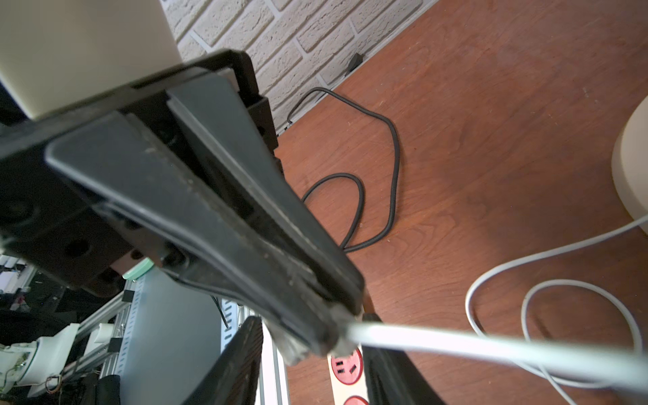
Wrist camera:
Tell me how far into the scene pixel (x=382, y=308) sits, measured from the camera.

0.265 m.

Tell me how far into the scene pixel (x=233, y=323) sits, measured from the camera.

0.384 m.

Tell me how far into the scene pixel (x=496, y=17) sits, measured from the camera.

0.318 m.

Tell me how far into the scene pixel (x=570, y=221) sits, measured from the camera.

0.200 m.

Tell me how far into the scene pixel (x=347, y=184) sits, measured from the camera.

0.363 m.

Tell me how far into the scene pixel (x=417, y=230) sits, measured from the camera.

0.274 m.

please estimate depth for pixel (x=348, y=84)

0.458 m.

